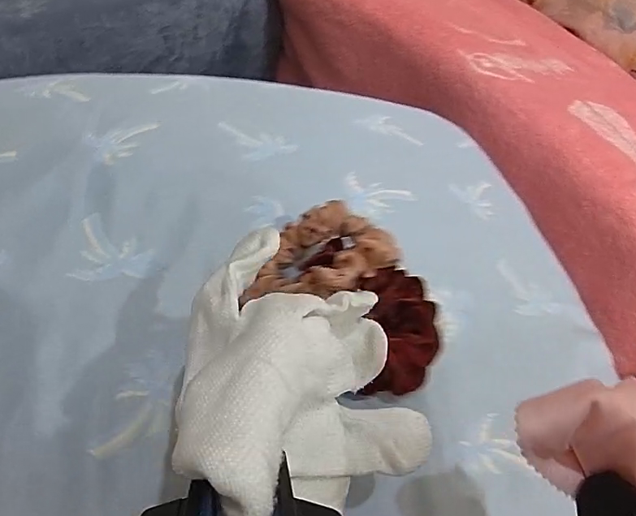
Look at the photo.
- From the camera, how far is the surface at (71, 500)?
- 14.8 cm
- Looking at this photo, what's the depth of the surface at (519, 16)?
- 76.4 cm
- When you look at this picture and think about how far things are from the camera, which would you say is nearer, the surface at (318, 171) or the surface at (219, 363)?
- the surface at (219, 363)
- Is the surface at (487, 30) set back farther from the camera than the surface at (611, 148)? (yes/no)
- yes
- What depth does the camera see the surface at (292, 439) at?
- 12.4 cm
